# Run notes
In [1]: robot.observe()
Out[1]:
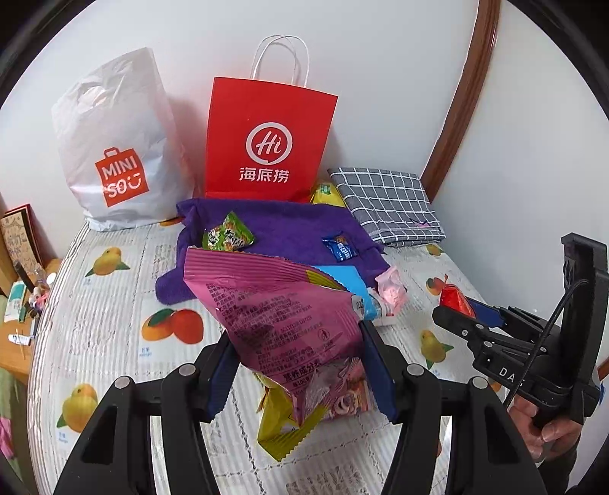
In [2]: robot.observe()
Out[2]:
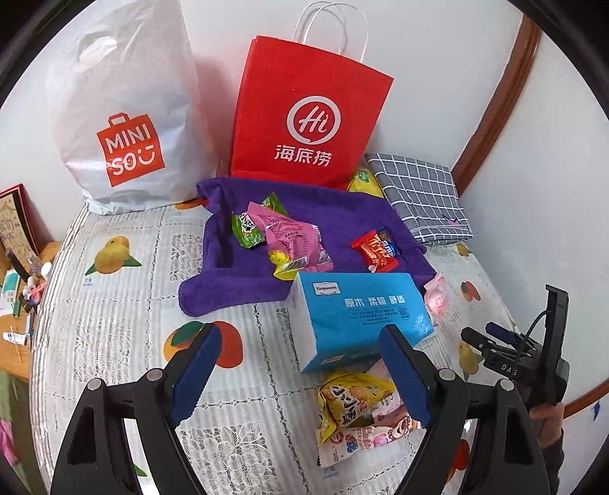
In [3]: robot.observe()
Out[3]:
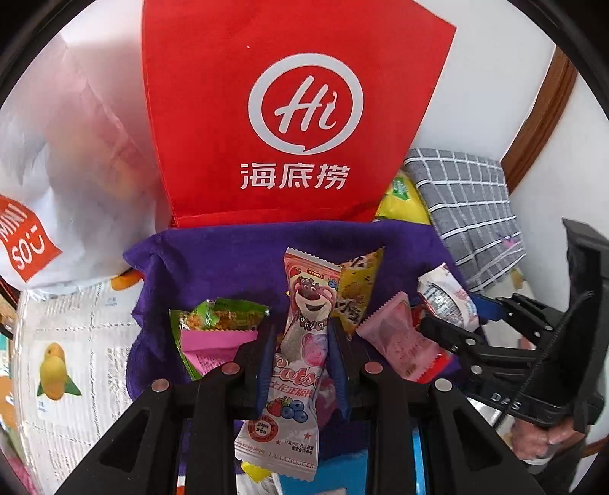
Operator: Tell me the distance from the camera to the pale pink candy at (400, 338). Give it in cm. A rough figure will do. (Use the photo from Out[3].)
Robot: around 18 cm
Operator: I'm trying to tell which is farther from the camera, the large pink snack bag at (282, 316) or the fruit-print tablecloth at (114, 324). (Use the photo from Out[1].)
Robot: the fruit-print tablecloth
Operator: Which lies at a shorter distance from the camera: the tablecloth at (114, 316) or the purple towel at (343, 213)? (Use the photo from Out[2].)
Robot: the tablecloth
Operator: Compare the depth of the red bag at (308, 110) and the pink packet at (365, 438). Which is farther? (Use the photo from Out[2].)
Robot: the red bag
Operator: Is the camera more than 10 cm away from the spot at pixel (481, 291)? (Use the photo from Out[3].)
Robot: yes
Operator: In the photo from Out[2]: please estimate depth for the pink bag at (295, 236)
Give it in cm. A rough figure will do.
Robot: around 25 cm
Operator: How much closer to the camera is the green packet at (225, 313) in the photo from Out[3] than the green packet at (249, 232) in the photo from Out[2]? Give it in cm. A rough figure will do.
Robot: 16 cm
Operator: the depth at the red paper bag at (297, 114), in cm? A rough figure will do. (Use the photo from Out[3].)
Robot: around 14 cm
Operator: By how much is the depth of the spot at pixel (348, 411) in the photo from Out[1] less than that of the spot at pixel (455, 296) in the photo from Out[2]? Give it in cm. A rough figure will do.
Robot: 16 cm
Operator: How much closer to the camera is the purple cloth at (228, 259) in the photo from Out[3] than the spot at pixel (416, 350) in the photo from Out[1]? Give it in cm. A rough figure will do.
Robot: 8 cm
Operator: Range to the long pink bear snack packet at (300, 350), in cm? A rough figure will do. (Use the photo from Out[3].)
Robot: around 11 cm
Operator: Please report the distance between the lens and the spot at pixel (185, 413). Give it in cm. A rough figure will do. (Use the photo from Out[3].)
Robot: around 6 cm
